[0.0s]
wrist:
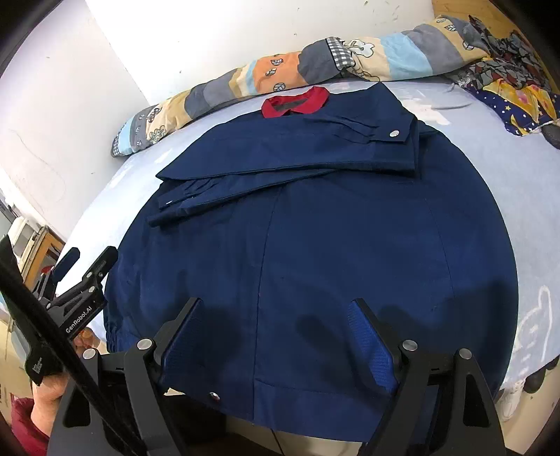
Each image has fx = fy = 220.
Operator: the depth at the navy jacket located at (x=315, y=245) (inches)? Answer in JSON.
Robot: {"value_in": 7.7}
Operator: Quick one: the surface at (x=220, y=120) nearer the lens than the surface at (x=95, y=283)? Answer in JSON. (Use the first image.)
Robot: {"value": false}
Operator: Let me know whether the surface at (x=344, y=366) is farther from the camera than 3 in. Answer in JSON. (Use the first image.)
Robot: {"value": true}
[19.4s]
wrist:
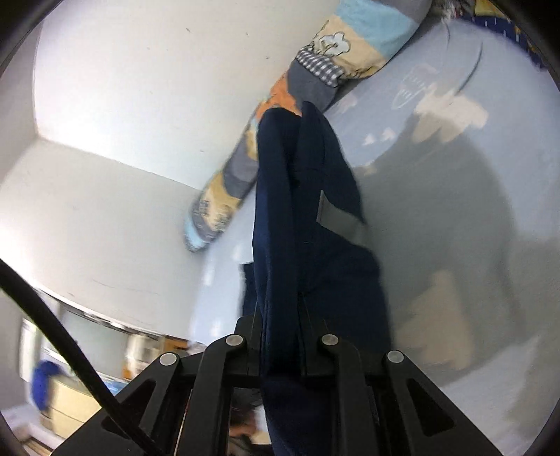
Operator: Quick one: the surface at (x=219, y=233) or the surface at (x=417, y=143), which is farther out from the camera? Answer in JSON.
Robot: {"value": "surface at (x=219, y=233)"}
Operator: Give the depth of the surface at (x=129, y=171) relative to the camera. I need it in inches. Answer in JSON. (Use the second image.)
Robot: {"value_in": 49.8}
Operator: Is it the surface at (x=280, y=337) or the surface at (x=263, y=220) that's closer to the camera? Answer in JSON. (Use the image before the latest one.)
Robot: {"value": "surface at (x=280, y=337)"}
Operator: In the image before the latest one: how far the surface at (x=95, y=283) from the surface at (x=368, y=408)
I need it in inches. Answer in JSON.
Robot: {"value_in": 10.0}
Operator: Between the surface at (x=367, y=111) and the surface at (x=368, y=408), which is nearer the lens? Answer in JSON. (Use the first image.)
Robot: {"value": "surface at (x=368, y=408)"}
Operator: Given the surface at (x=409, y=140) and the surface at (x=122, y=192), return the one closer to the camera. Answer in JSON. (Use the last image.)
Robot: {"value": "surface at (x=409, y=140)"}
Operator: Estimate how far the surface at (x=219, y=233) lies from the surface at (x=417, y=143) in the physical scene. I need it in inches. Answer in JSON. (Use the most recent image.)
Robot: {"value_in": 39.0}
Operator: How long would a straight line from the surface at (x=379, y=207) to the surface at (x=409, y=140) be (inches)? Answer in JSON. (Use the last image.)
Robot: {"value_in": 4.4}
